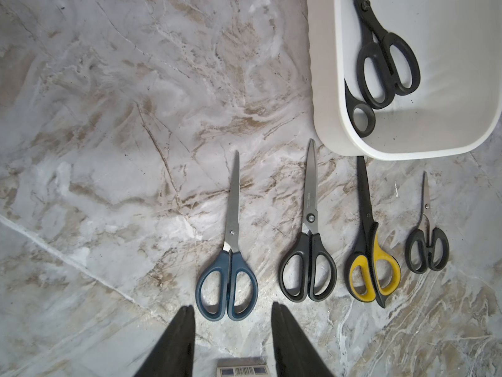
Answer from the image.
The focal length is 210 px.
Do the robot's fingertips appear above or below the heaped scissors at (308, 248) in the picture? below
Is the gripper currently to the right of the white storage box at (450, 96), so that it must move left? nope
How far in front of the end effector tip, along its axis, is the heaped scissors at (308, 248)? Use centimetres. 12.1
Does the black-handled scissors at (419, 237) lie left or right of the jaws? right
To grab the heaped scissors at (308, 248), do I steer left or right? right
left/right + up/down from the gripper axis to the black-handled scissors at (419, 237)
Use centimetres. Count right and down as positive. (22.5, 7.2)
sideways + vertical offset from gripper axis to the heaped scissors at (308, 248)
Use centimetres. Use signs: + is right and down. (8.0, 6.6)
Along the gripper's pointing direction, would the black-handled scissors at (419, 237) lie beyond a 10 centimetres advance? yep
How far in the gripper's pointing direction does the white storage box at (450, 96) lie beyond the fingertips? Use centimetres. 18.5
